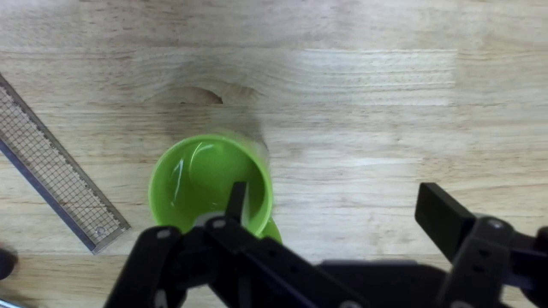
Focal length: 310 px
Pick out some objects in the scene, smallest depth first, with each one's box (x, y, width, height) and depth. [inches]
1. metal ruler: [0, 75, 130, 179]; 11.8 in
2. black plastic part: [0, 249, 17, 31]; 12.5 in

